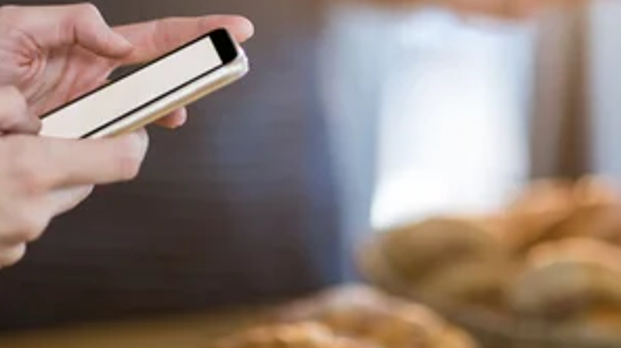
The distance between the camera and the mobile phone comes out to 0.97 metres.
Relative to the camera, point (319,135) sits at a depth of 2.27 metres.
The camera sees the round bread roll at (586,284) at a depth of 1.71 metres.
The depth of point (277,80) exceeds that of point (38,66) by 1.15 metres.
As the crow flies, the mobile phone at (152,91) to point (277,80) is 1.27 metres.
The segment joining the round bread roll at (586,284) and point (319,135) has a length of 0.59 metres.
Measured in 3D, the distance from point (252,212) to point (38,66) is 1.17 metres.
